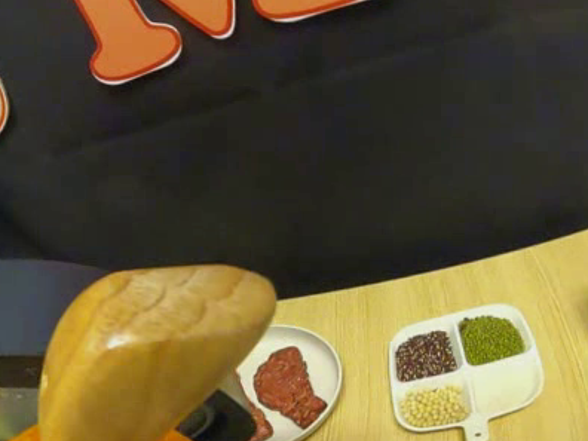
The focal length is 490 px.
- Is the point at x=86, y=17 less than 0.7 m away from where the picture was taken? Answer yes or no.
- Yes
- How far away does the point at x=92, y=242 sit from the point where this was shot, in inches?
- 25.9 in
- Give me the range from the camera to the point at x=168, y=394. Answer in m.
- 0.078 m
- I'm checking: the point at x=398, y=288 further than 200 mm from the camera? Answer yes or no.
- Yes
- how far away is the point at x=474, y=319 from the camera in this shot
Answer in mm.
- 510 mm
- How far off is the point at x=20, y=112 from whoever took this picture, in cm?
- 51.8 cm
